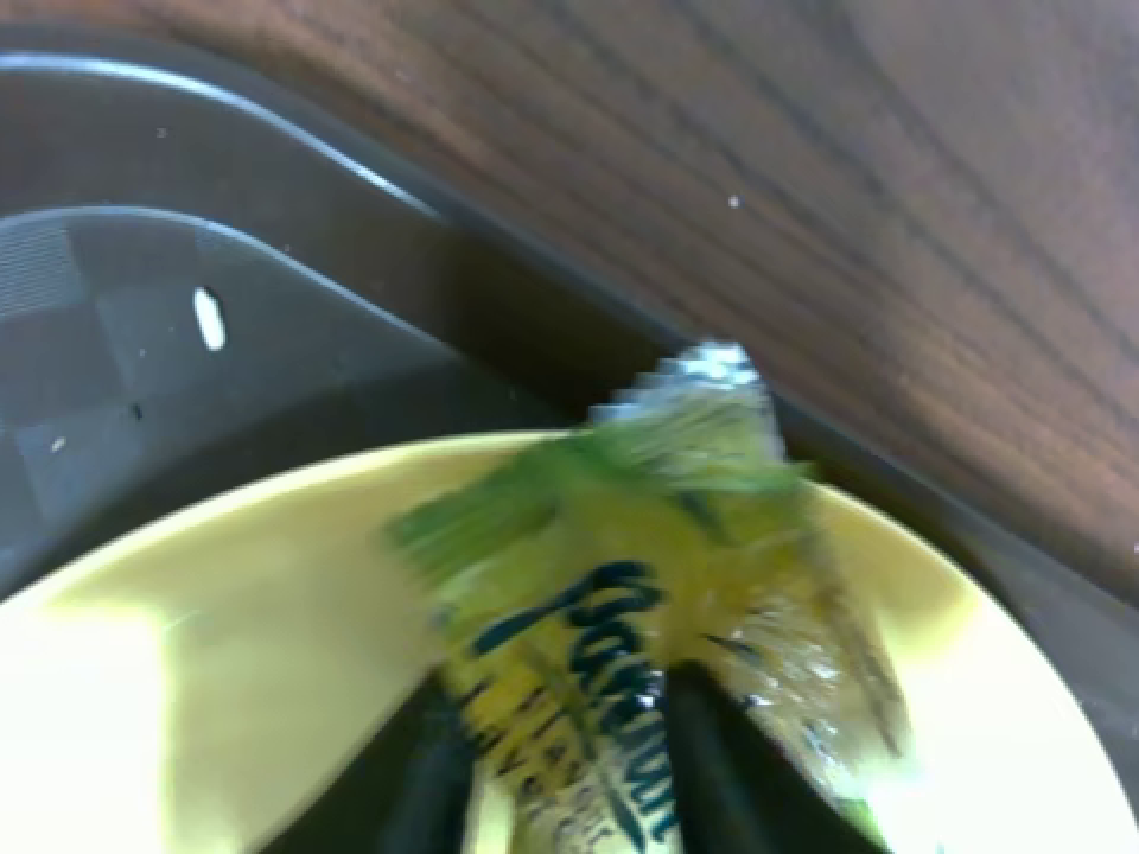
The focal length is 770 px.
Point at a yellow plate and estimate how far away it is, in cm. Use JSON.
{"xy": [136, 715], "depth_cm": 8.7}
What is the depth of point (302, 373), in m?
0.095
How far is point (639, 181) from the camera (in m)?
0.111
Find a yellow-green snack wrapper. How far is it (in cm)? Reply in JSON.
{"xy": [615, 561], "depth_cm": 8.3}
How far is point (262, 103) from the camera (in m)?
0.092
